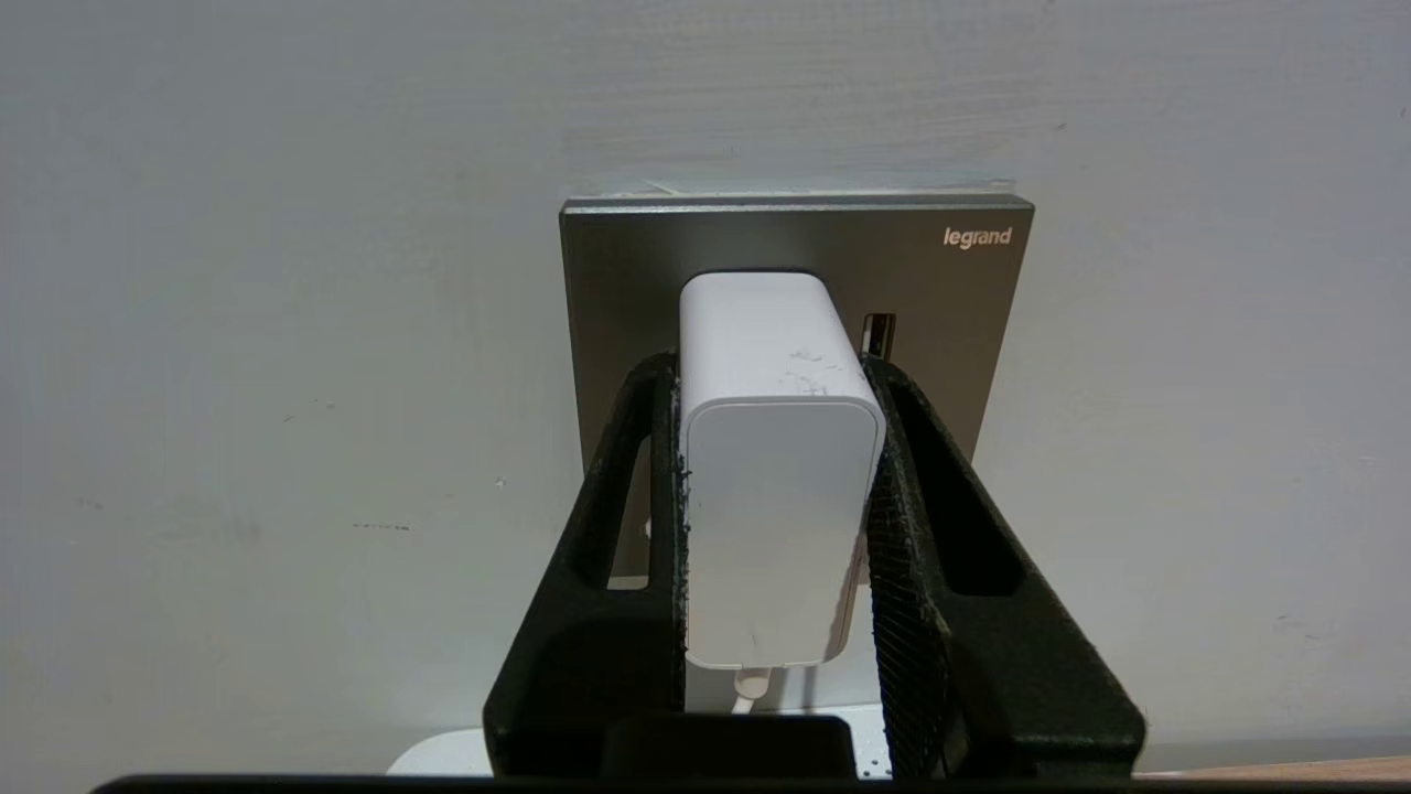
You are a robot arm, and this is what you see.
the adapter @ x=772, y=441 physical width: 3 centimetres
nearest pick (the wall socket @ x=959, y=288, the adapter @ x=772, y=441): The adapter
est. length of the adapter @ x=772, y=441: 7 centimetres
